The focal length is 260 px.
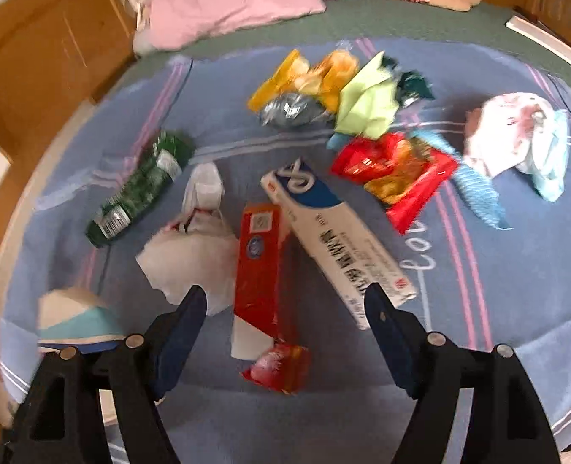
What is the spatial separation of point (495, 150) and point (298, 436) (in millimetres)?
258

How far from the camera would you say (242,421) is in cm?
13.7

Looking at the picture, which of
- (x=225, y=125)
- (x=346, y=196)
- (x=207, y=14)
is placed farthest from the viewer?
(x=207, y=14)

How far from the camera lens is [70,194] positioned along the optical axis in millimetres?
294

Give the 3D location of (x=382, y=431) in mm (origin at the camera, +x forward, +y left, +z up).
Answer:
(118, -59, -125)

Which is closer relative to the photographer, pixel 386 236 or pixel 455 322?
pixel 455 322

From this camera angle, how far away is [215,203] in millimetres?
201

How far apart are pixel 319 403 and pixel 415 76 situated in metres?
0.279

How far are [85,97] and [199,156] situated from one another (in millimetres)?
566

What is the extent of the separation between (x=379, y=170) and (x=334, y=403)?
0.168 m

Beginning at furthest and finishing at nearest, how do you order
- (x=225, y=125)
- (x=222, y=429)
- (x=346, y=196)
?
(x=225, y=125) > (x=346, y=196) > (x=222, y=429)

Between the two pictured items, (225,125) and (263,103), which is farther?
(225,125)

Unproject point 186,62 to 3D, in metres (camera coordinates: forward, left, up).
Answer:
(0.407, 0.197, 0.332)

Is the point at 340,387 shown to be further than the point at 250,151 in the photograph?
No

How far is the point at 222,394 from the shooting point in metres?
0.149

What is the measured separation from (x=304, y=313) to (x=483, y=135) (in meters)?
0.197

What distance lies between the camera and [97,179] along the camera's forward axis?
0.925 feet

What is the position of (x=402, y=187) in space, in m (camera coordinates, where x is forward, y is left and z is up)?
(0.168, -0.082, 0.031)

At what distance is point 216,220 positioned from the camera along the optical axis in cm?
16.1

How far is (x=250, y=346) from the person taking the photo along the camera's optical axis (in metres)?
0.118

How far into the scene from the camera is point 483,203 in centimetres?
16.4

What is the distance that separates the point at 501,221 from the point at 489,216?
1.6 cm

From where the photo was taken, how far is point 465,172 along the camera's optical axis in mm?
170
